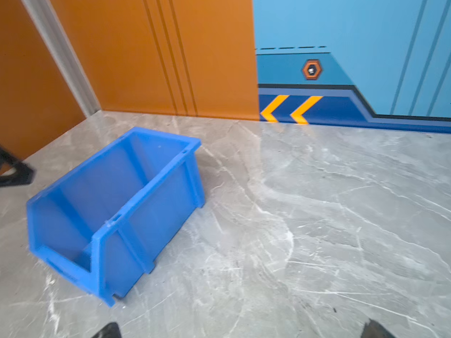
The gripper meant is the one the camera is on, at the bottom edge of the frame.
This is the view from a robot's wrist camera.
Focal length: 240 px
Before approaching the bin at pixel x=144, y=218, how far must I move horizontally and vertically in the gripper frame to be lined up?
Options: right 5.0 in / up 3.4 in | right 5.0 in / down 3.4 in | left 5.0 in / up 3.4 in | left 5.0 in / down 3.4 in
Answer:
left 5.0 in / down 3.4 in
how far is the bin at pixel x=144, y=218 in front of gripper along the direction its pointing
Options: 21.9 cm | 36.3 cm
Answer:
21.9 cm
